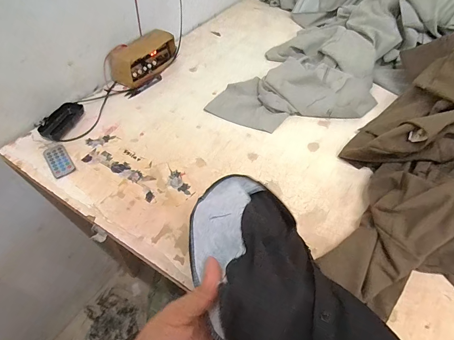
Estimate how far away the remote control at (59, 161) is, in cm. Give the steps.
Edge pixels: (51, 145), (66, 175)
Real span across the line of sight ≈ 6.8 cm
Span in pixels = √((66 − 51)² + (175 − 145)²) = 34 px
Focal length ≈ 290 px
Depth = focal length × real span / span in pixels = 290 × 6.8 / 34 = 58.0 cm
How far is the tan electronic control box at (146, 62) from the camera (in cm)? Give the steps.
Edge pixels: (110, 75), (175, 44)
Real span across the line of sight ≈ 19.2 cm
Span in pixels = √((175 − 110)² + (75 − 44)²) = 72 px
Depth = focal length × real span / span in pixels = 290 × 19.2 / 72 = 77.3 cm
